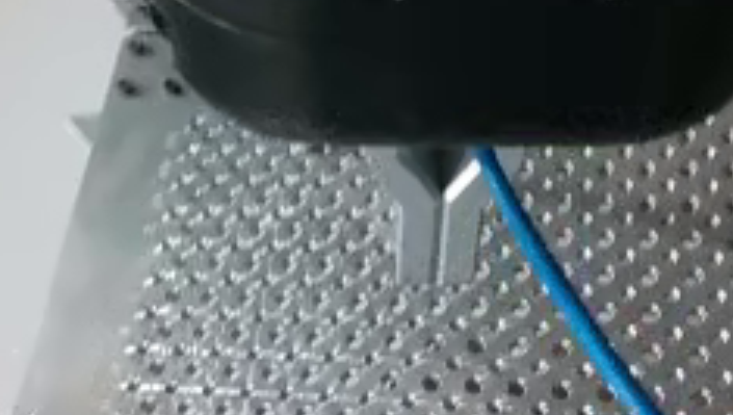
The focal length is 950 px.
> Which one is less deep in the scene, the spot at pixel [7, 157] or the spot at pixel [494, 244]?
the spot at pixel [494, 244]
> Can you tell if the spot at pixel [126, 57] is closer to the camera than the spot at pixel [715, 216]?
no
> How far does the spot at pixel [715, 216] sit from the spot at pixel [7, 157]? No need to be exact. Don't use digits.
one hundred twenty-four centimetres
